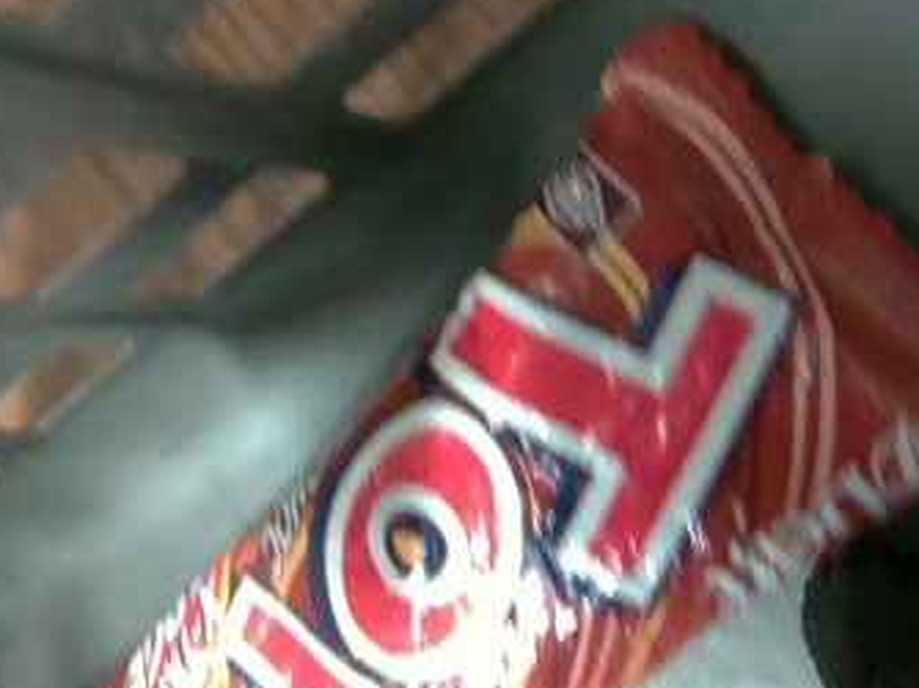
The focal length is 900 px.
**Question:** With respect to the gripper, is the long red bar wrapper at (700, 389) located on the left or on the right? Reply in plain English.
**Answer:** In this image, the long red bar wrapper at (700, 389) sits on the gripper's right.

